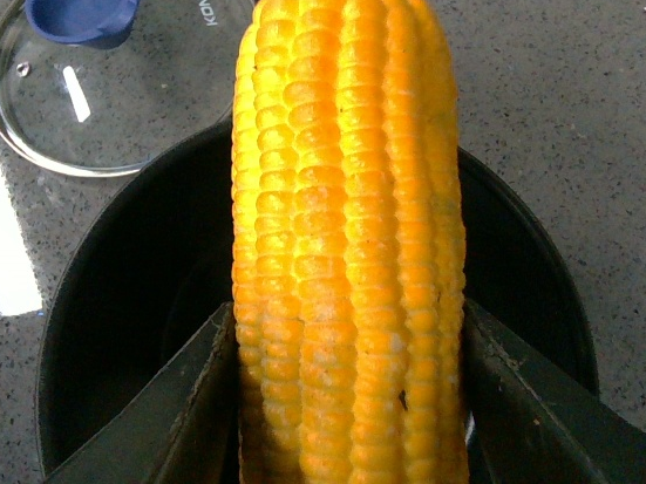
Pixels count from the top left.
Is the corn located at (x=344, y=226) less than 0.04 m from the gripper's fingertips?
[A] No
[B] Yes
B
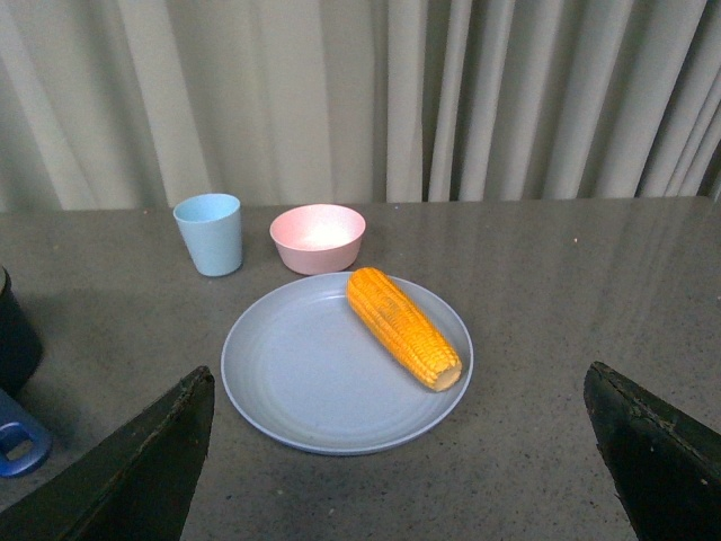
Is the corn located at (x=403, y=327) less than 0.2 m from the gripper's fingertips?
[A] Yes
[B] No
B
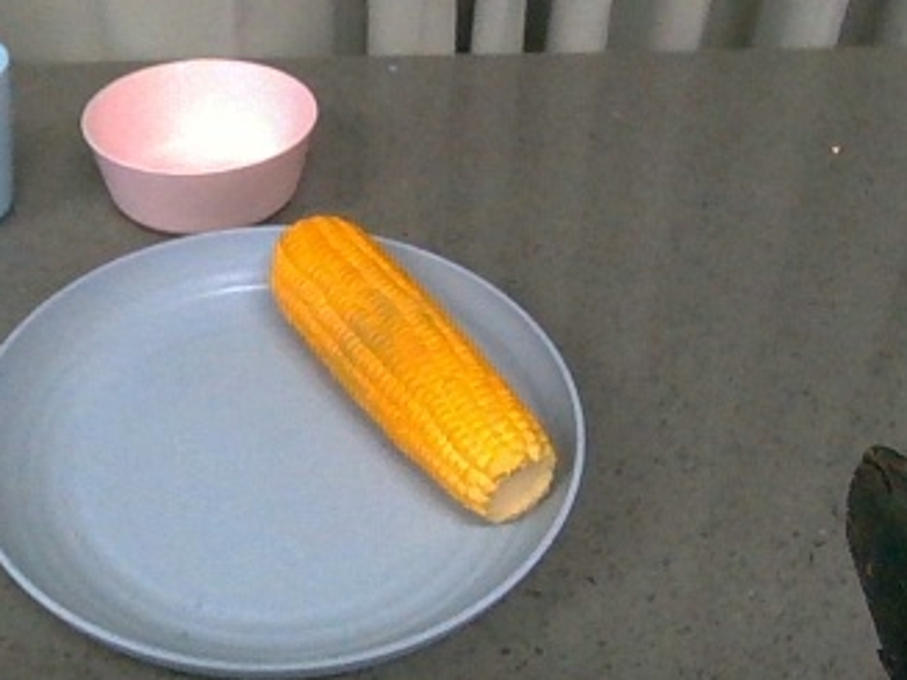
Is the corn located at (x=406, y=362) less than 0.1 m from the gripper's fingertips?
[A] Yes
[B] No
B
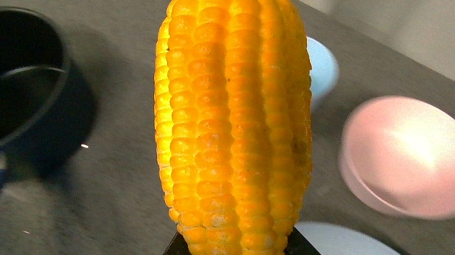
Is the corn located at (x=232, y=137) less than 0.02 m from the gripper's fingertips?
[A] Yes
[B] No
B
